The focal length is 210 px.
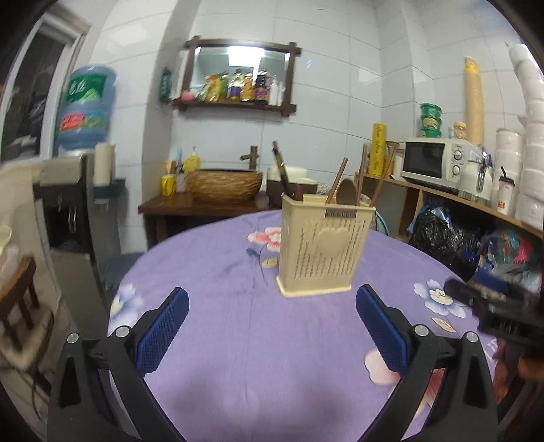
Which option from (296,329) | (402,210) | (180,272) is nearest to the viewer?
(296,329)

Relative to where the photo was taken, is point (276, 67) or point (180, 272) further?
point (276, 67)

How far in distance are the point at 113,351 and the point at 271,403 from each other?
0.563 feet

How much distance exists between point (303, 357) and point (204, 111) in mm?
1355

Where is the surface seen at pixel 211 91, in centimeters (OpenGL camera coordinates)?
(-36.1, 81.2, -101.2)

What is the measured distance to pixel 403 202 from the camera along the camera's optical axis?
114.2 centimetres

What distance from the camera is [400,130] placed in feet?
3.665

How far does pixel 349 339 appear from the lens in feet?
0.785

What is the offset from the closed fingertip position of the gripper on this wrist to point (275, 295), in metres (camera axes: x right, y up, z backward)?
(0.004, -0.074, -0.197)

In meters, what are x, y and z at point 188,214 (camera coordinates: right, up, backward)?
(-0.368, 0.058, -0.858)

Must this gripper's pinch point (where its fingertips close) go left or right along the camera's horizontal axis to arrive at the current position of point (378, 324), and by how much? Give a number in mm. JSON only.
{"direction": "right", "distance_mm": 49}

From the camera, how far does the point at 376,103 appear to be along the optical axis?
1256mm

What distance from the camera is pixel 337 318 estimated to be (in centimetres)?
28.2

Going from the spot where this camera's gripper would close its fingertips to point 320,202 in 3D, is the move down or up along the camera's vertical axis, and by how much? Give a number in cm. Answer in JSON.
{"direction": "up", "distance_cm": 7.9}

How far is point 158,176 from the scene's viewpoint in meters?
1.023

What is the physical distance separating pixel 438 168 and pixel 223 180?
104.2 centimetres

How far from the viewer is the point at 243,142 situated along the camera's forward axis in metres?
1.229

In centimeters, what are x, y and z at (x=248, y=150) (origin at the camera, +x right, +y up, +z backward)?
(-15.1, 49.3, -125.2)

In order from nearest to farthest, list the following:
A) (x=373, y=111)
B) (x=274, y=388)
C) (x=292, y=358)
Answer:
(x=274, y=388)
(x=292, y=358)
(x=373, y=111)

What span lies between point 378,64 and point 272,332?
75.64 inches

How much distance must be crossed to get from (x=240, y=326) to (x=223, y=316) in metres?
0.031

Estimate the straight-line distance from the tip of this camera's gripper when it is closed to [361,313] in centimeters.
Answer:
5.9

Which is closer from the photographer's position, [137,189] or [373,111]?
[137,189]

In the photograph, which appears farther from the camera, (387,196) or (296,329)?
(387,196)

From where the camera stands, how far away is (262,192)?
1198 mm

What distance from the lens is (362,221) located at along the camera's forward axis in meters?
0.304

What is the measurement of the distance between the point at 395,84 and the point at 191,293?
67.48 inches
